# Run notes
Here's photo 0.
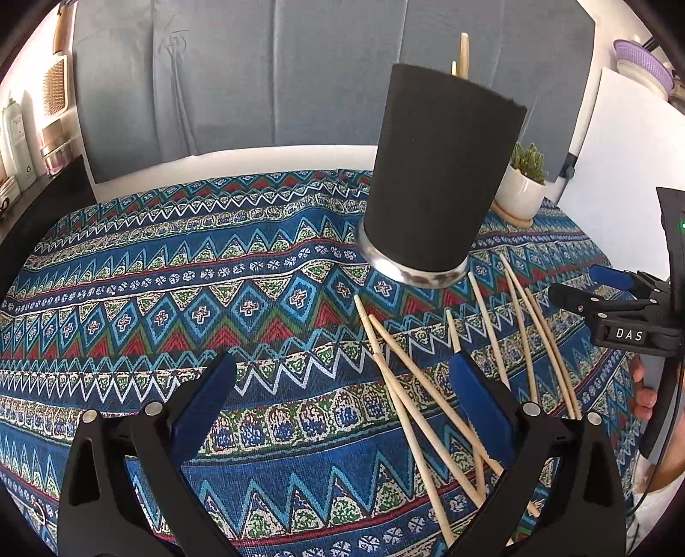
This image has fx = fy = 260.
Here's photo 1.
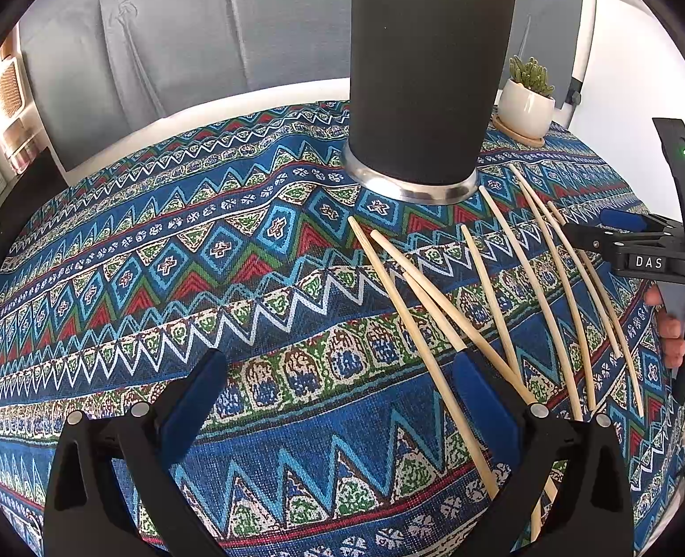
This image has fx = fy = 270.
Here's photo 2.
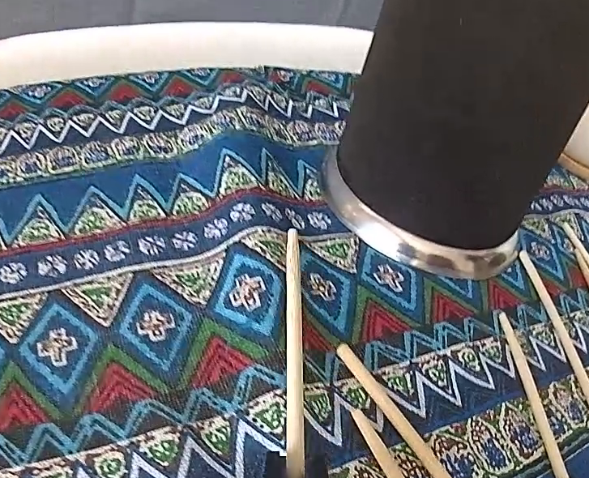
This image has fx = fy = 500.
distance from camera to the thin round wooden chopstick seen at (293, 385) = 154 mm.
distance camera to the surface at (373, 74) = 218 mm.
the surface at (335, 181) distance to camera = 255 mm.
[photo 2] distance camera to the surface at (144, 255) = 200 mm.
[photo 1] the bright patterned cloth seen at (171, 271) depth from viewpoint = 142 mm.
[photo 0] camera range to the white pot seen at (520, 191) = 295 mm.
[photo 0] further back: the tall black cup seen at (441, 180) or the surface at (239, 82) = The surface at (239, 82).
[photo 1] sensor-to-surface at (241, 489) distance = 80 mm.
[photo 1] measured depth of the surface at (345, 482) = 85 mm.
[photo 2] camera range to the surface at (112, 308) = 178 mm.
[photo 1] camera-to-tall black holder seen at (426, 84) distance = 120 mm.
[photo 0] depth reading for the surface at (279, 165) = 421 mm.
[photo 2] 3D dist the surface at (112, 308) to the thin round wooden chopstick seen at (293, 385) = 75 mm.
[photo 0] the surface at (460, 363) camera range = 98 mm.
